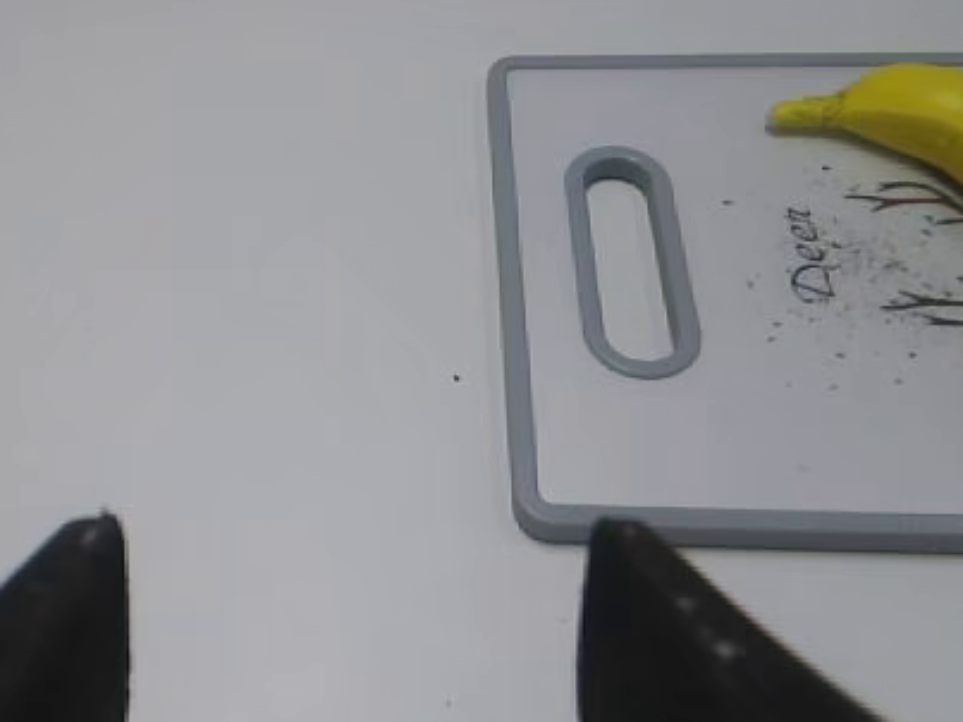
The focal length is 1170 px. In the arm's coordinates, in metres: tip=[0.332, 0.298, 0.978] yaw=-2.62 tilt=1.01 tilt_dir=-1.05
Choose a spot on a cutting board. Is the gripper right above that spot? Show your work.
Cutting board: pixel (541, 307)
Spot straight below the gripper: below the picture
Gap right in the picture ≈ 0.072 m
Gap up in the picture ≈ 0.207 m
Picture right, in the arm's axes = (cos(yaw), sin(yaw)) = (cos(-2.62), sin(-2.62)) = (-0.867, -0.498)
Picture up, in the arm's axes = (-sin(yaw), cos(yaw)) = (0.498, -0.867)
Move = gap right × picture right + gap up × picture up = 0.072 × (-0.867, -0.498) + 0.207 × (0.498, -0.867) = (0.041, -0.215) m
Goal = tip + move = (0.332, 0.298) + (0.041, -0.215) = (0.373, 0.083) m
Distance to move = √(0.041² + (-0.215)²) = 0.219 m
Lined up (within 0.02 m)? 0.219 ≥ 0.02, so no
